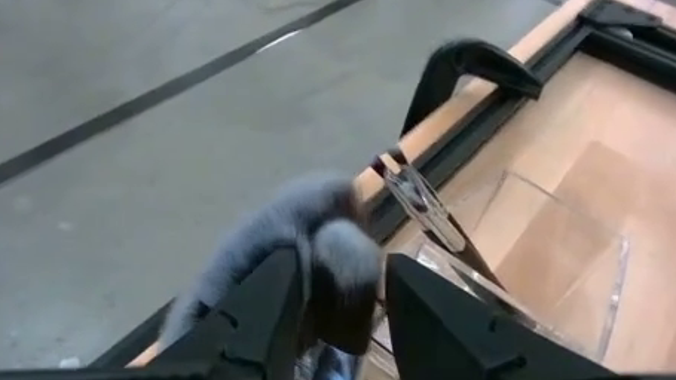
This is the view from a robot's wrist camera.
Of point (x=559, y=339) and point (x=603, y=232), the one in front from the camera's view is point (x=559, y=339).
Between point (x=144, y=0) and point (x=24, y=233), the object deeper in the scene is point (x=144, y=0).
Looking at point (x=532, y=308) and point (x=101, y=245), the camera sits closer to point (x=532, y=308).
In this image, the depth of point (x=275, y=144) is roughly 59.2 inches.
